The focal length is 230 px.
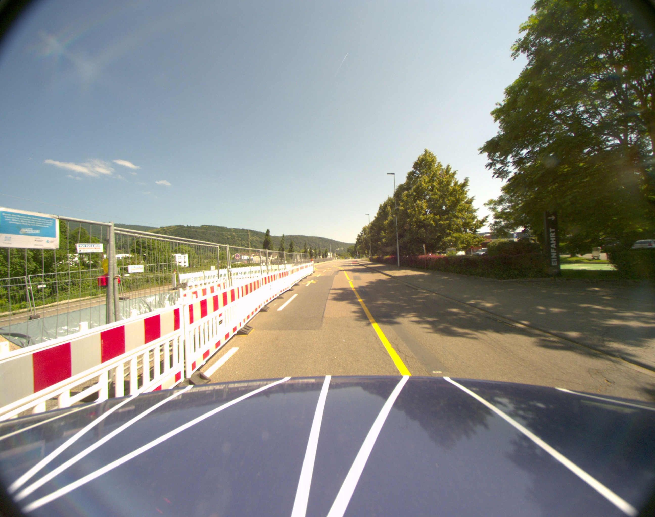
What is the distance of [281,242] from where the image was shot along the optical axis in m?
40.9

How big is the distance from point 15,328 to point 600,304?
808 inches

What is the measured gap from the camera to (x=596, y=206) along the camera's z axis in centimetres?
775

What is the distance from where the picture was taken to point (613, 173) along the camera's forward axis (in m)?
6.74

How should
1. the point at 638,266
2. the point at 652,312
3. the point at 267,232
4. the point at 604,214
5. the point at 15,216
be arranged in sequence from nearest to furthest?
1. the point at 652,312
2. the point at 638,266
3. the point at 604,214
4. the point at 267,232
5. the point at 15,216

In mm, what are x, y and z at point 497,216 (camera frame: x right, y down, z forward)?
(21048, -5563, 28692)

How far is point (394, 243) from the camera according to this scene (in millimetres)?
26642

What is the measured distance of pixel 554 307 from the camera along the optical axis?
6176 millimetres

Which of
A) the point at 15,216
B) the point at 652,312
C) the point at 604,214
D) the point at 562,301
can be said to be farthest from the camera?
the point at 15,216

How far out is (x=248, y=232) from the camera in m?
57.5

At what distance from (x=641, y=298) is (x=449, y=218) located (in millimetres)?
15375

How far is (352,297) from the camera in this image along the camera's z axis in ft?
30.6

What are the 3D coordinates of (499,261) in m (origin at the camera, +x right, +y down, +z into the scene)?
(7.61, 0.01, 10.23)

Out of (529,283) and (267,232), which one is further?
(267,232)

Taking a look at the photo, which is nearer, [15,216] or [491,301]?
[491,301]

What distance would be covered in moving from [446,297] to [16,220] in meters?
115

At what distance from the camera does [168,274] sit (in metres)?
21.0

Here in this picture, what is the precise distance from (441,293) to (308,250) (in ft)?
176

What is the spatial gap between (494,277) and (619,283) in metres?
3.56

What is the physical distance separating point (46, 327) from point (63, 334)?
2.31 feet

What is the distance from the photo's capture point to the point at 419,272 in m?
18.1

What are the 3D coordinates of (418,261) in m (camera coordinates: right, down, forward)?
(7.68, 0.08, 19.61)

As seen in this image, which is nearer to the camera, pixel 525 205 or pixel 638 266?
pixel 638 266
